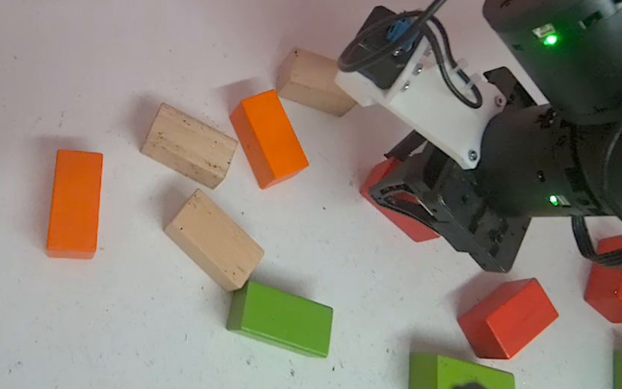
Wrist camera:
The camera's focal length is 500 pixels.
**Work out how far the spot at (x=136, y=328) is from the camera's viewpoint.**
I'd say 31.7 cm.

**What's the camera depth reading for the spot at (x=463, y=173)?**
Roughly 32.2 cm from the viewpoint.

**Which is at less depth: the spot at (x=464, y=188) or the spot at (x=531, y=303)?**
Pretty sure it's the spot at (x=464, y=188).

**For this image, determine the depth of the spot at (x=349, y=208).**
I'd estimate 41.0 cm.

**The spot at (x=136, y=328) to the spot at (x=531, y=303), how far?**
Best guess: 28.5 cm.

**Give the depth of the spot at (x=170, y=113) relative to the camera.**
Roughly 33.2 cm from the viewpoint.

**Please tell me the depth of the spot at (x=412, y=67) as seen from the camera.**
The depth is 29.2 cm.

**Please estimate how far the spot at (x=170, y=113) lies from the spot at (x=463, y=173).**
They're about 18.4 cm apart.

